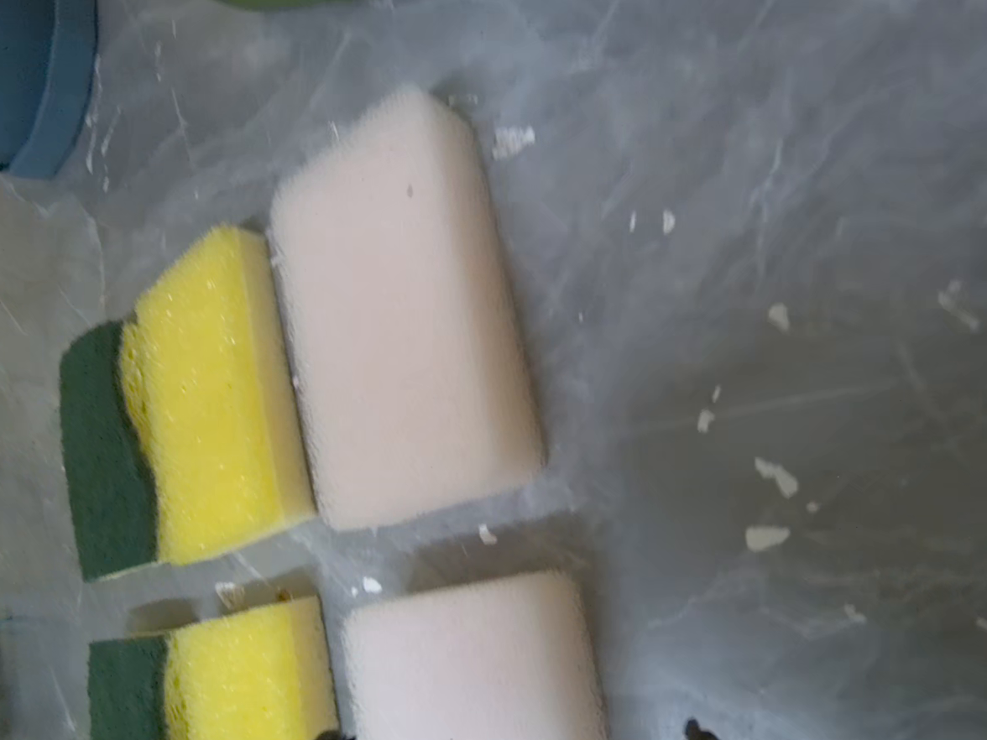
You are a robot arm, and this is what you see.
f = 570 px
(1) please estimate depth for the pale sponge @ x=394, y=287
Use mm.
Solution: 165 millimeters
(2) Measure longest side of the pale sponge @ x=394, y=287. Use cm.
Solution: 11.3 centimeters
